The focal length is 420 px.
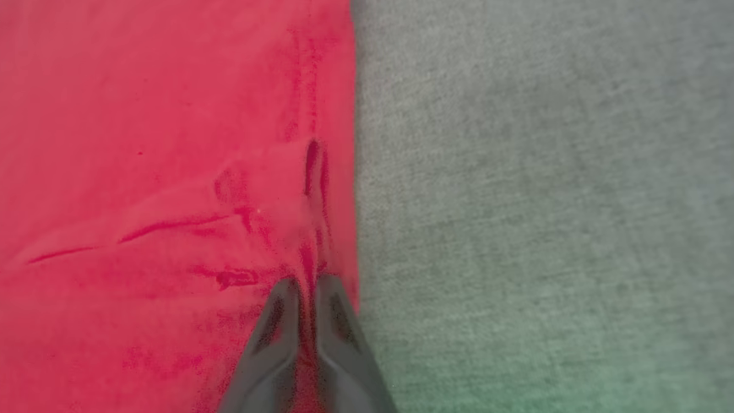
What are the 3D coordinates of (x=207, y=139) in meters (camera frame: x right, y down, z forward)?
(-0.050, -0.021, 0.124)

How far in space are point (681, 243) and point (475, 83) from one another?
6.1cm

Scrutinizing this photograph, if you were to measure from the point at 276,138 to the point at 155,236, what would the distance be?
45 millimetres

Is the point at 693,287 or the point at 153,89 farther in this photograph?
the point at 153,89

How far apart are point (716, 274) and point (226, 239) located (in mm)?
108

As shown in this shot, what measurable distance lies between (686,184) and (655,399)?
46mm

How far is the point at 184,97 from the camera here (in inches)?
5.25

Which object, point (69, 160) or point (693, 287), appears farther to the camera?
point (69, 160)

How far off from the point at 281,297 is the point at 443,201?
0.05 m

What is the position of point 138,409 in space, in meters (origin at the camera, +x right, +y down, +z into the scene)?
(-0.057, 0.051, 0.095)

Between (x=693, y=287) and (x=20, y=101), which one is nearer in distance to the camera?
(x=693, y=287)

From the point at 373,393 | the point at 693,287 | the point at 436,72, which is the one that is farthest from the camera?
the point at 436,72

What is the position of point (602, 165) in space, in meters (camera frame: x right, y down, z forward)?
(0.054, -0.010, 0.106)

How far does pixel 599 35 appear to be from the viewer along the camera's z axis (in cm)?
12.0

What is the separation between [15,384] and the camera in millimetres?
103

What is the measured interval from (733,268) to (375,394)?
0.08 meters

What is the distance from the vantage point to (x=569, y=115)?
113mm

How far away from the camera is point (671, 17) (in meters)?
0.12

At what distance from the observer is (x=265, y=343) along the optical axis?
78 mm

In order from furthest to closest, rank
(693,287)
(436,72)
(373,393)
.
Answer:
(436,72)
(693,287)
(373,393)

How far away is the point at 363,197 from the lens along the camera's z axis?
0.376 feet

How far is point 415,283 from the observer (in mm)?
103

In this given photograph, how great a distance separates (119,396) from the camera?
97mm
